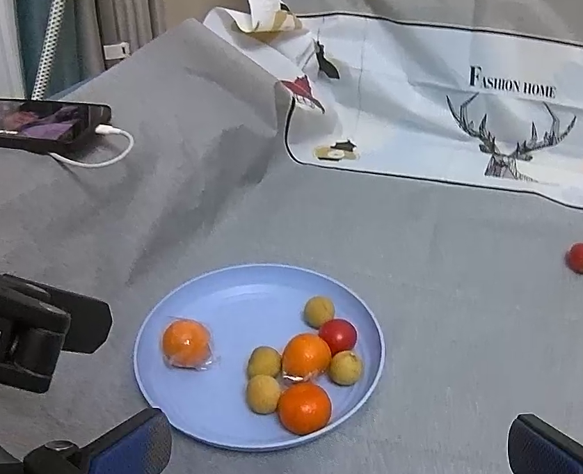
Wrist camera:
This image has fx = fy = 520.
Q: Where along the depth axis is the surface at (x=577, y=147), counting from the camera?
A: 25.4 in
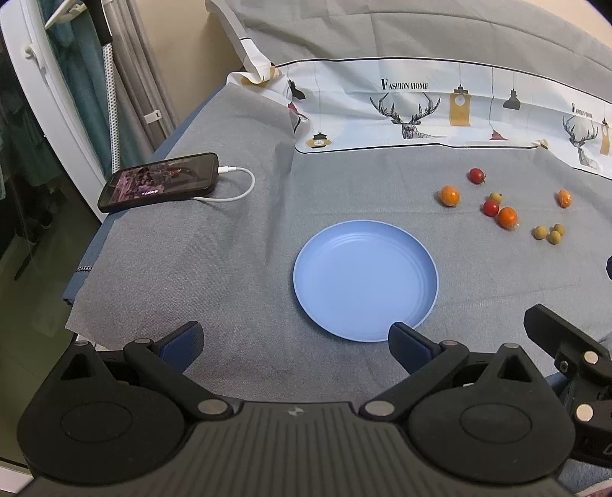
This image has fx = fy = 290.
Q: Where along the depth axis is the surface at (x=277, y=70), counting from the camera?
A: 20.0 in
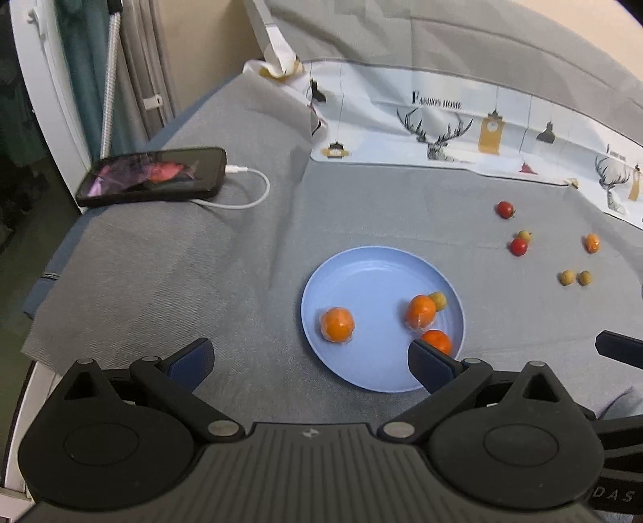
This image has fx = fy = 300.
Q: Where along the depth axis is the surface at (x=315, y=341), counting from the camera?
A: 12.3 in
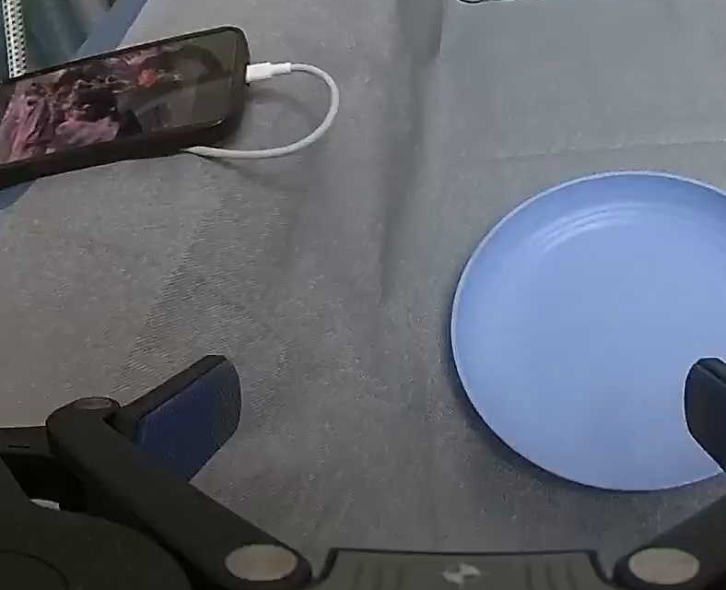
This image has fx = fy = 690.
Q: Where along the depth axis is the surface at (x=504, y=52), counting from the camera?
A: 20.1 in
